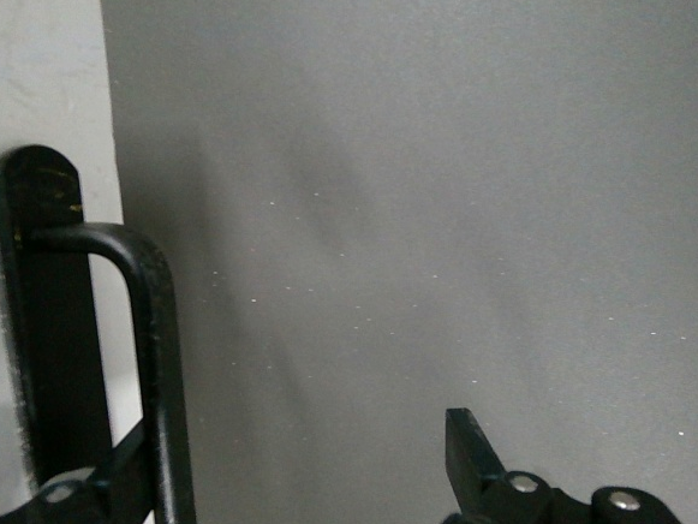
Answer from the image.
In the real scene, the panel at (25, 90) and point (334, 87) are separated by 16.1 centimetres, point to point.
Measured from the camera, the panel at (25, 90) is 13.4 centimetres away.
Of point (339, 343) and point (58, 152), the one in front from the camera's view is point (58, 152).
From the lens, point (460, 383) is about 27.8 centimetres away.
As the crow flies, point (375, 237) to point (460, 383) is 10.1 centimetres.
